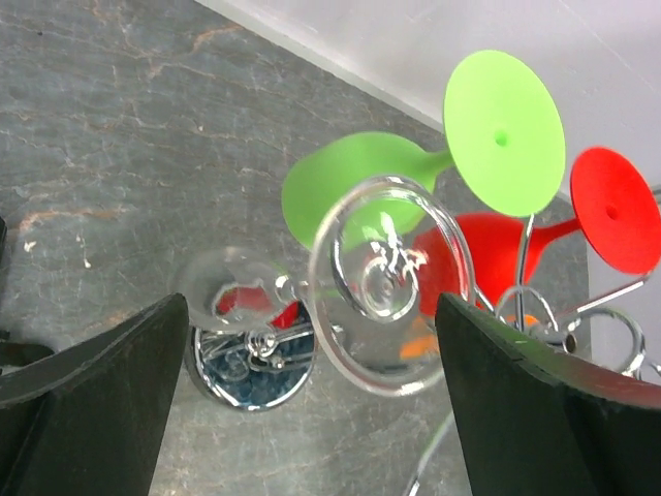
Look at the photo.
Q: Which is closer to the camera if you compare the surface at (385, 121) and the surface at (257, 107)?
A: The surface at (257, 107)
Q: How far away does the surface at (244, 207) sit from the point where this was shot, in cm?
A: About 50 centimetres
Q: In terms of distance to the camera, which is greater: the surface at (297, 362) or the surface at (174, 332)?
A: The surface at (297, 362)
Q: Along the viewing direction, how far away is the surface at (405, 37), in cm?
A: About 58 centimetres
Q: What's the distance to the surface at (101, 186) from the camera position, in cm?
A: About 42 centimetres
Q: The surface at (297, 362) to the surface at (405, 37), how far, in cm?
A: About 43 centimetres
